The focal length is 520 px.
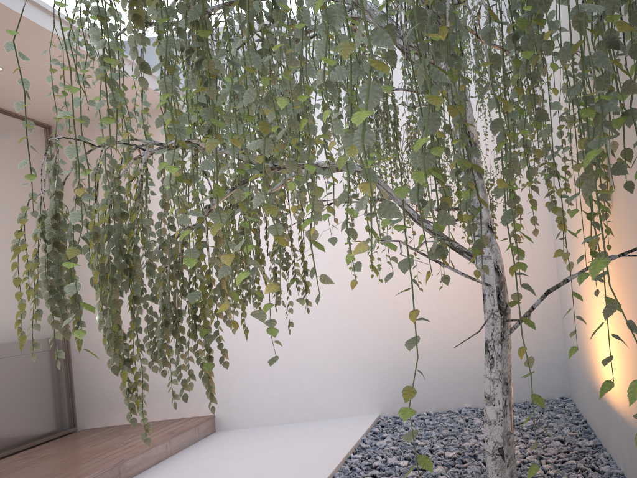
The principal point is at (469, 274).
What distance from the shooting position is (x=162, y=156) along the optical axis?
1.32 metres

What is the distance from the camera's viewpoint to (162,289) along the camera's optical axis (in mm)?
1384

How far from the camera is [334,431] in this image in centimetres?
370

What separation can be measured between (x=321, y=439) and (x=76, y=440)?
1.85m

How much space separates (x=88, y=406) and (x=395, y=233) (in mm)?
2803

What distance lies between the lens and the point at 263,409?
13.5ft

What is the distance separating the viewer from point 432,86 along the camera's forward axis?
2.68 ft

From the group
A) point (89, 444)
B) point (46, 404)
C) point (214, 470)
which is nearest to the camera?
point (214, 470)

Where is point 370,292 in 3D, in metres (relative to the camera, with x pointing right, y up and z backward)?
(-0.74, -0.14, -4.09)

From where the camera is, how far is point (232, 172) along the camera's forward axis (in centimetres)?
416

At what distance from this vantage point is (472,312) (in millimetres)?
4051

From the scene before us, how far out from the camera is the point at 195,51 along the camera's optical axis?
1.09 m

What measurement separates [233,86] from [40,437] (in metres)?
4.20

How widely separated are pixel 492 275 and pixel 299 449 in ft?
7.64

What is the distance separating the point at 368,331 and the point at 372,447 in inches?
40.7

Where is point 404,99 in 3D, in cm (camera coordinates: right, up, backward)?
(-51, 137, -410)

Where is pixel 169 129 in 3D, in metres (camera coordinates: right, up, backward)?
(-0.78, 0.38, -1.36)

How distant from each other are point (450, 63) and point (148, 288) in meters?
4.27

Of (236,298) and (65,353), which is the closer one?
(236,298)

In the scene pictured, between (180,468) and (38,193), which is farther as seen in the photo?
(38,193)

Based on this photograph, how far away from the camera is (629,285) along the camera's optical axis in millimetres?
1969

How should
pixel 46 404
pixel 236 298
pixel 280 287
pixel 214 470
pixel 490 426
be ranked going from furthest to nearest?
pixel 46 404, pixel 214 470, pixel 490 426, pixel 236 298, pixel 280 287

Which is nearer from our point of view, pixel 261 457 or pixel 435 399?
pixel 261 457
